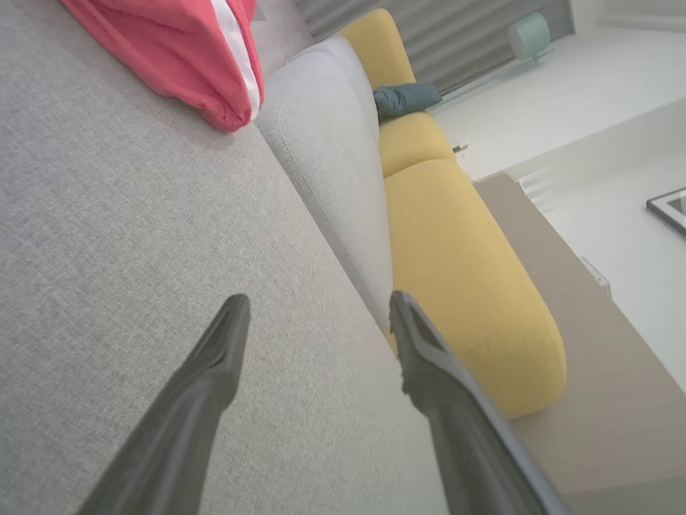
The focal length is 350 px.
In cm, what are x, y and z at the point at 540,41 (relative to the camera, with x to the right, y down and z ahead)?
(151.9, -166.4, 282.4)

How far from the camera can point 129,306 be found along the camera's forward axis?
0.164m

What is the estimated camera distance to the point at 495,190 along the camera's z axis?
1.835 meters

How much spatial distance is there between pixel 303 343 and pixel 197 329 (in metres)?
0.117

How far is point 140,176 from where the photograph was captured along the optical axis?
0.654 feet

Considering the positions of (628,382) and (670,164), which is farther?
(670,164)

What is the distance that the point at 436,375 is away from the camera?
0.252 feet

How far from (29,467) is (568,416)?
1.056 metres

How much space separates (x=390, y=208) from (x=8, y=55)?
1329mm

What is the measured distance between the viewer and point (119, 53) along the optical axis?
212mm

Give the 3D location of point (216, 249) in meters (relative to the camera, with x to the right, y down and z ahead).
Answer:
(-0.087, -0.005, 0.238)

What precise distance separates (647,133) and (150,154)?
2.333 meters

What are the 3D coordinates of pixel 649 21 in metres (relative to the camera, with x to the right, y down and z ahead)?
(2.180, -1.682, 2.580)

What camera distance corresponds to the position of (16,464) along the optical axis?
0.108 meters

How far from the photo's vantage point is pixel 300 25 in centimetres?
292.0

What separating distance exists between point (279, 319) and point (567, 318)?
3.592 feet

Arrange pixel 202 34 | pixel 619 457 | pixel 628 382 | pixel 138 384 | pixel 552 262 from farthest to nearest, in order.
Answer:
pixel 552 262 → pixel 628 382 → pixel 619 457 → pixel 202 34 → pixel 138 384

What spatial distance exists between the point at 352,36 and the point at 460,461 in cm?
296.8

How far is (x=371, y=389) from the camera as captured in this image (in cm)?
40.0

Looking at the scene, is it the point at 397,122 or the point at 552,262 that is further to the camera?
the point at 397,122

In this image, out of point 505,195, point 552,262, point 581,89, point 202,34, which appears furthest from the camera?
point 581,89

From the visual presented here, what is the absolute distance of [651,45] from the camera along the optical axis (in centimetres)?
234.4

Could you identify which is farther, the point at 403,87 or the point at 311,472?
the point at 403,87
